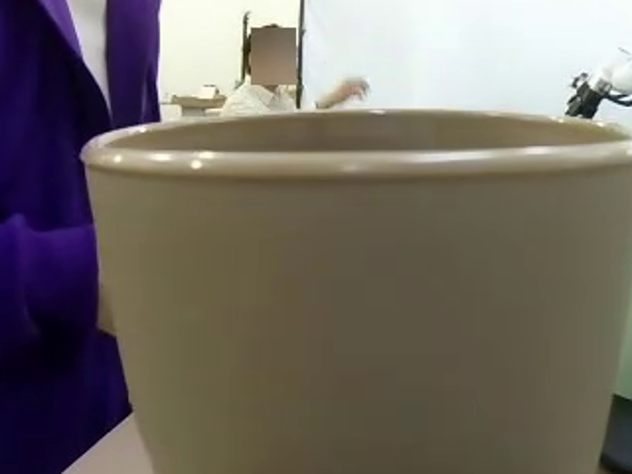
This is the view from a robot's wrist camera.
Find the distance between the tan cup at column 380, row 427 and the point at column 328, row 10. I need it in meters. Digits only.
3.512
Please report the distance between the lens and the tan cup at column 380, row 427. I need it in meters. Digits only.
0.067
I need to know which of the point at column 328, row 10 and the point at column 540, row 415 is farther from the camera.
point at column 328, row 10
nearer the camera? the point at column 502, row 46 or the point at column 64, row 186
point at column 64, row 186
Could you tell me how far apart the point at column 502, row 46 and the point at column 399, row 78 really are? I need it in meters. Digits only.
0.512
